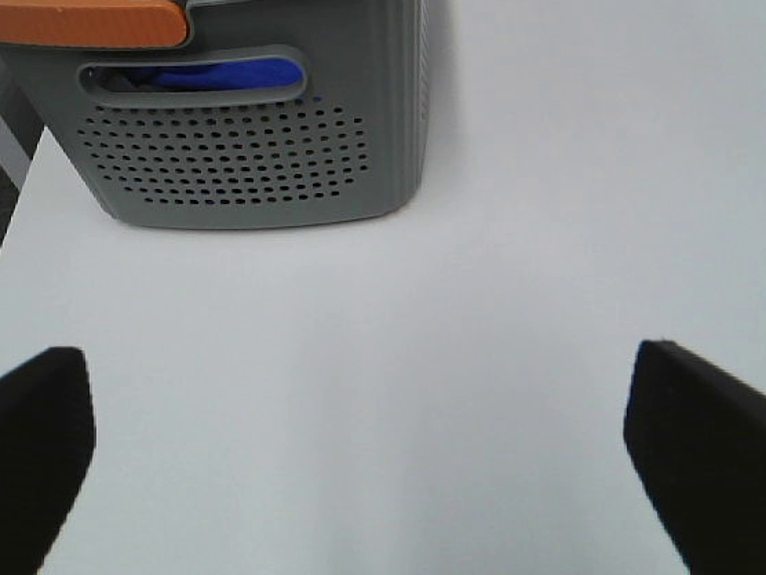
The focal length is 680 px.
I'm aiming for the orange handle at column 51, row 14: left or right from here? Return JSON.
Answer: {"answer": "left"}
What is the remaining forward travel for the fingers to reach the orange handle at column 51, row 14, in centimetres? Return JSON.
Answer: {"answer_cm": 23.4}
